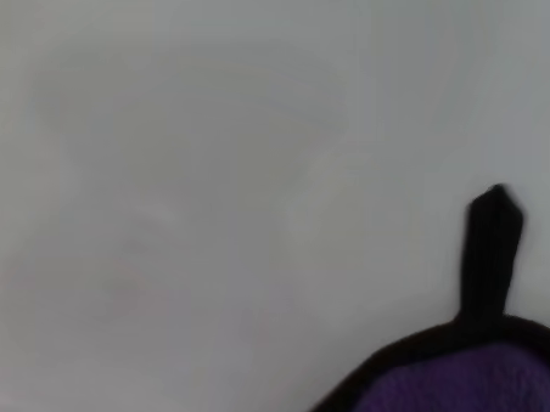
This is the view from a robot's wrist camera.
est. distance the spot at (405, 89) to the spot at (197, 242) (cm) = 10.3
the spot at (299, 38) range from camera (cm) = 30.1
the spot at (365, 342) depth from viewpoint (cm) = 24.8
measured distance the spot at (299, 38) to the spot at (225, 266) (cm) = 10.3
camera range to the spot at (187, 402) (cm) = 24.0
the spot at (187, 402) / the spot at (365, 342) distance (cm) = 6.2
the spot at (56, 240) depth value (cm) = 26.4
viewer distance to the spot at (405, 89) (cm) = 29.1
